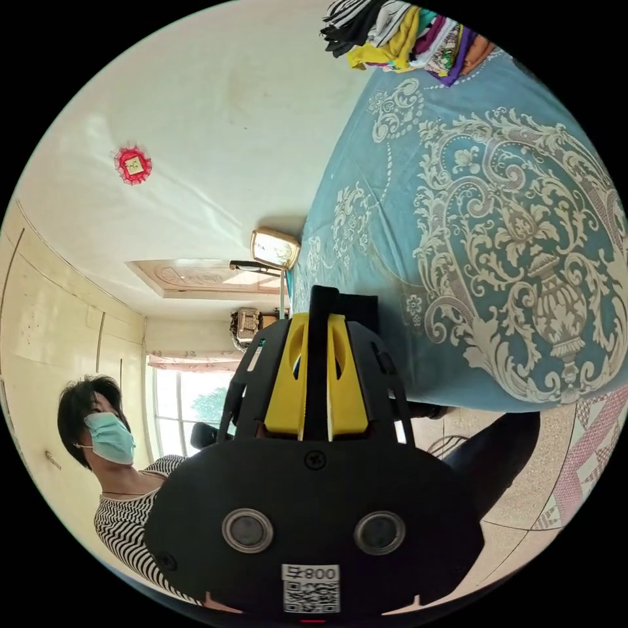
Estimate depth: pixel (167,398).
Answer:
3146 millimetres
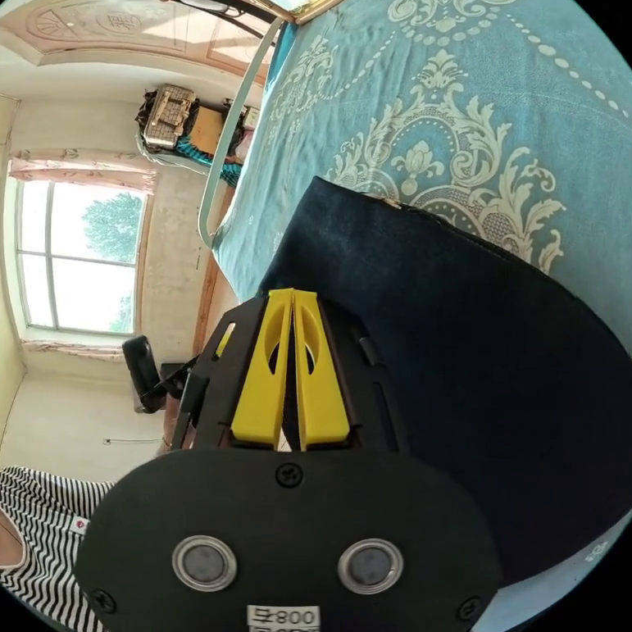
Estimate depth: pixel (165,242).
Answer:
2686 millimetres
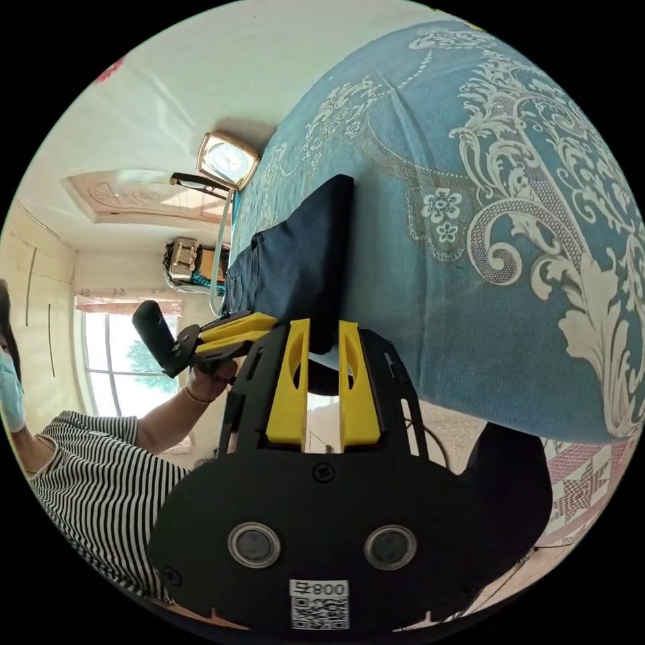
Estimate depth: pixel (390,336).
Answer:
196 millimetres
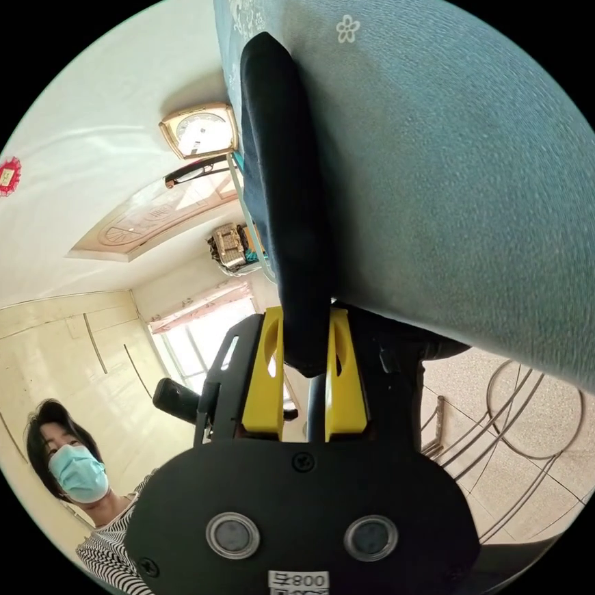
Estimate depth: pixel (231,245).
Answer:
2576 millimetres
